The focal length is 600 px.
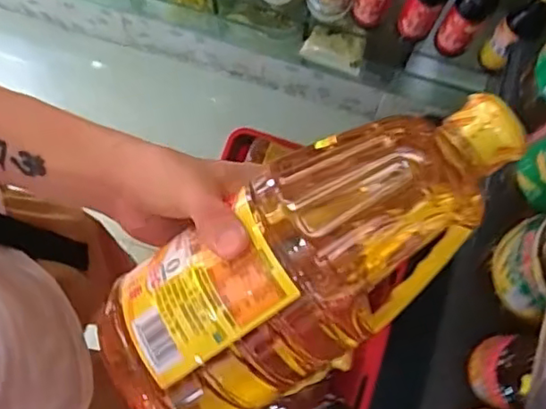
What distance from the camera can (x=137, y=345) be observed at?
12.95 inches

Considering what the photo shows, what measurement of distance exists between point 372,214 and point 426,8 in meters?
0.891

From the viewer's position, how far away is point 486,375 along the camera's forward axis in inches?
33.52

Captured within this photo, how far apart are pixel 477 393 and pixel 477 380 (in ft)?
0.058

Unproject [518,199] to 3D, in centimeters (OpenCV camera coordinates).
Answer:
(39.2, -0.8, 96.9)

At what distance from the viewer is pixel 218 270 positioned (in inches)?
12.52

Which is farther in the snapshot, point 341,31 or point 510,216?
point 341,31

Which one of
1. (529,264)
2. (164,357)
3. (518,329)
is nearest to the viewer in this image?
(164,357)

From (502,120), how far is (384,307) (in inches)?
5.10

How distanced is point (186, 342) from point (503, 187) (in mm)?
785

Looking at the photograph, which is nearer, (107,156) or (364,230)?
(364,230)

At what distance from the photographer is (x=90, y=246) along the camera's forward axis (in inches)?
28.47

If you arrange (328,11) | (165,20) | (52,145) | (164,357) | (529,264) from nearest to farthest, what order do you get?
(164,357), (52,145), (529,264), (328,11), (165,20)

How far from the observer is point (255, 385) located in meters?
0.347

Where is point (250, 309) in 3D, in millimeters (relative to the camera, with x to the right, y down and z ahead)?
(-12, 55, 312)

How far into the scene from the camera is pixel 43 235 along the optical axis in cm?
62.3

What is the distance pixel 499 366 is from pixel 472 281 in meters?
0.166

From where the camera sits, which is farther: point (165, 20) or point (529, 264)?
point (165, 20)

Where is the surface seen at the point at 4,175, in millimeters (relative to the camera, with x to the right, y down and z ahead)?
(-176, -19, 389)

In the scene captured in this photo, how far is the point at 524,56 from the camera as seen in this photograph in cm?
107.7

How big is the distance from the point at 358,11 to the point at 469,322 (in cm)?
61.4

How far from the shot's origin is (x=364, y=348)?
0.930 meters

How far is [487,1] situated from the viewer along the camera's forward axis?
1051 millimetres
